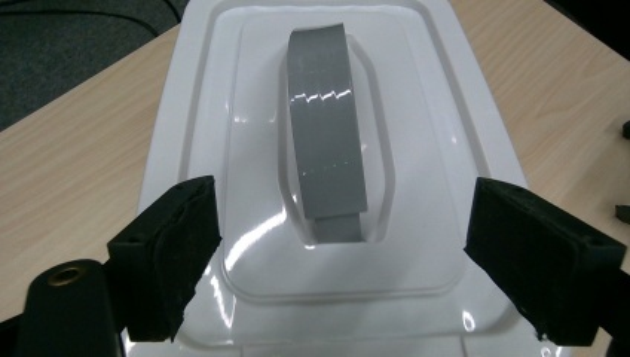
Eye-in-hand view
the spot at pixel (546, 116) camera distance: 344 mm
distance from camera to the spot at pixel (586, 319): 66 mm
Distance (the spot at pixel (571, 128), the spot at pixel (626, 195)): 82 mm
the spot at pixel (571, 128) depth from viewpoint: 340 mm
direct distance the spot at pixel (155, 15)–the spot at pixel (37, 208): 1105 mm
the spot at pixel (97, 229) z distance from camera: 283 mm
